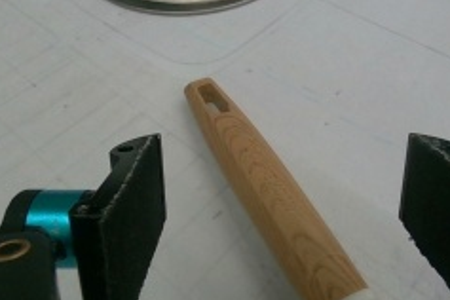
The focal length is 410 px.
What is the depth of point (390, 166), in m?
0.178
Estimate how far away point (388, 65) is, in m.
0.216
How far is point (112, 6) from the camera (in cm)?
25.3
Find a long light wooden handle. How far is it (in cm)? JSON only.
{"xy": [323, 276], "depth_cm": 12.8}
